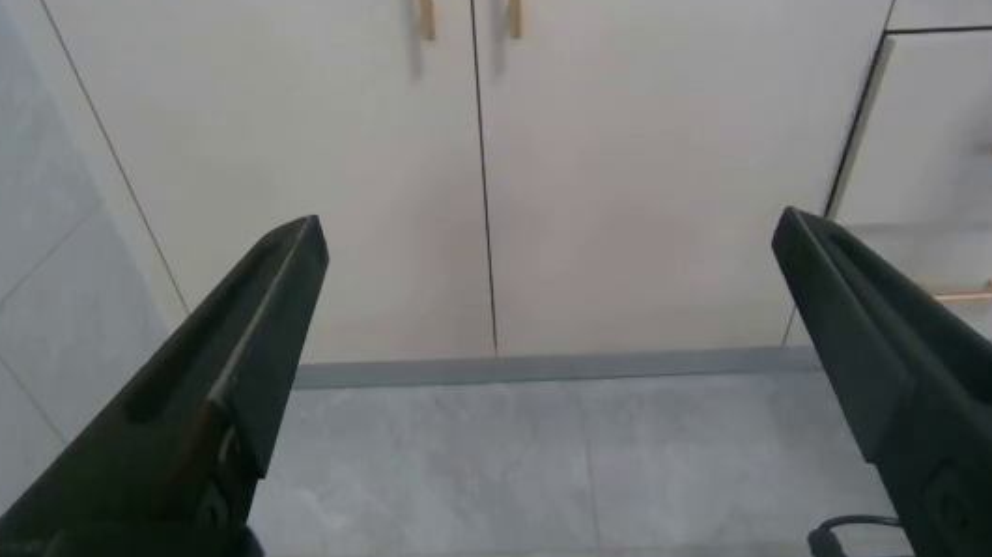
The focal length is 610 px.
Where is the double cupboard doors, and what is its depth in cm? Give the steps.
Pixel: (473, 141)
Edges: (109, 139), (845, 139)
Size in the image = 845 - 109 = 736 px
Physical size ≈ 76.7 cm
Distance = focal length * physical size / size in the image = 610 * 76.7 / 736 = 63.6 cm
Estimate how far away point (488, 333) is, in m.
0.82
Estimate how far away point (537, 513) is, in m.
0.81
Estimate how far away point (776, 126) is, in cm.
64.1
